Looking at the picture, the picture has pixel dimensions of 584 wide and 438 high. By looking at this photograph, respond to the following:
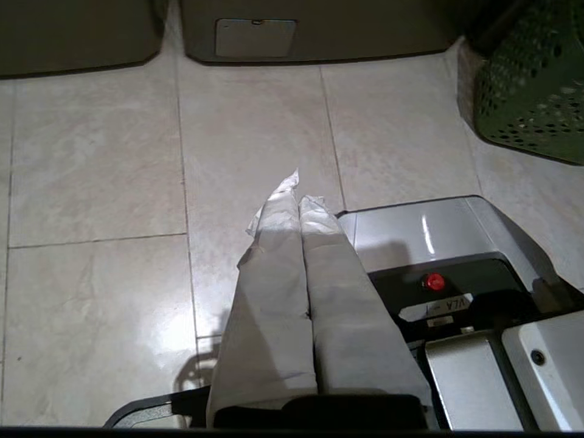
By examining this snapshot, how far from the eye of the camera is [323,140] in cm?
92.5

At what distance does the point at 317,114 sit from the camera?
0.94 m

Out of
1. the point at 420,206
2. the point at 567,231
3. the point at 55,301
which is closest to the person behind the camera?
the point at 420,206

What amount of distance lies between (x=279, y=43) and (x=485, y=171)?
0.57 metres

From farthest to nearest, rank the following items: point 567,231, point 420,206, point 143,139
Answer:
1. point 567,231
2. point 143,139
3. point 420,206

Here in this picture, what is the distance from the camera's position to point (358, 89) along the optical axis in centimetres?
97.9

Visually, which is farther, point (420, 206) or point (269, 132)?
point (269, 132)

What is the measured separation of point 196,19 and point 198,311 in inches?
22.70

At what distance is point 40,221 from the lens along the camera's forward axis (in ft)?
2.45

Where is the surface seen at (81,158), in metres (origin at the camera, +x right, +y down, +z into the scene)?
(-0.441, -0.127, 0.796)

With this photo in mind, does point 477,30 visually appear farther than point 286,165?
Yes

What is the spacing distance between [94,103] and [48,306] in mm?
437

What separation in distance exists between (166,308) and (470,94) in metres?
0.90

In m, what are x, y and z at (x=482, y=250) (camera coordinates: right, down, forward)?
(0.293, 0.049, 0.637)

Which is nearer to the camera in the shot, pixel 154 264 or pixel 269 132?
pixel 154 264

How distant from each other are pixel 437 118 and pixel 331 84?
27.5 cm

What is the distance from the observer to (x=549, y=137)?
3.088 ft

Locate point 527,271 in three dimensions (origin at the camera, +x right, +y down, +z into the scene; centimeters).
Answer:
(36.4, 8.2, 64.5)

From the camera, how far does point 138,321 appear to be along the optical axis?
740 millimetres

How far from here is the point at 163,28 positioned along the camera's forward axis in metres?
0.88

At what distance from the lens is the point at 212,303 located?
30.63 inches

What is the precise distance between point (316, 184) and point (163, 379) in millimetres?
508

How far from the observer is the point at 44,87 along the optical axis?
815 mm
